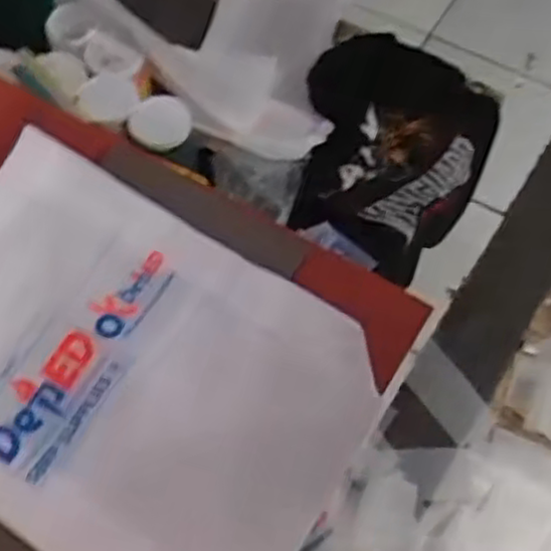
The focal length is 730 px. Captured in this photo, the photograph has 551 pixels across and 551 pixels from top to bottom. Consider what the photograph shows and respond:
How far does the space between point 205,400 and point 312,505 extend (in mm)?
120

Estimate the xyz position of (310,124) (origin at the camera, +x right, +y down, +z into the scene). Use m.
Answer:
(0.060, -0.266, 1.299)

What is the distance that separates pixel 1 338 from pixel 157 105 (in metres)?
0.616

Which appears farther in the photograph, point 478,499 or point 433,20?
point 433,20

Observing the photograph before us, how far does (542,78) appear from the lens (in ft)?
6.622

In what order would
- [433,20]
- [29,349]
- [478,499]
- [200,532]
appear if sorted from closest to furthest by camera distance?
1. [200,532]
2. [29,349]
3. [478,499]
4. [433,20]

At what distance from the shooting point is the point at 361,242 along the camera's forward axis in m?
1.236

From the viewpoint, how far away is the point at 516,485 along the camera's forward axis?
148.5cm

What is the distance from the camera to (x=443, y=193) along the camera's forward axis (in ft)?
4.221

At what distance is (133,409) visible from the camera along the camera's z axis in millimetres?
593

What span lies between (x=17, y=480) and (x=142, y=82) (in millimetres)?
814

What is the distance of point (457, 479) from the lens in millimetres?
1466

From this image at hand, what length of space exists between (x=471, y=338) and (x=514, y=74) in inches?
29.88

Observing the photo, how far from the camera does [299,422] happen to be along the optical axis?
588 millimetres

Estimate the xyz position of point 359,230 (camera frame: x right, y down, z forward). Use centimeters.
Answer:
(14.0, -7.4, 123.5)

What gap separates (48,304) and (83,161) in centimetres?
13.6

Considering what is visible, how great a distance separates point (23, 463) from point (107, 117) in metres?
0.714

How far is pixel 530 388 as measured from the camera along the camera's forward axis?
161.2 cm

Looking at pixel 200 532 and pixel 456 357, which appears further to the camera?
pixel 456 357

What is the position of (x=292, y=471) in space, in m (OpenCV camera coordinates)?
(0.013, 0.157, 0.577)

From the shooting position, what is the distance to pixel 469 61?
199.0 centimetres

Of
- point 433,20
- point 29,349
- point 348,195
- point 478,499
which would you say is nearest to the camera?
point 29,349
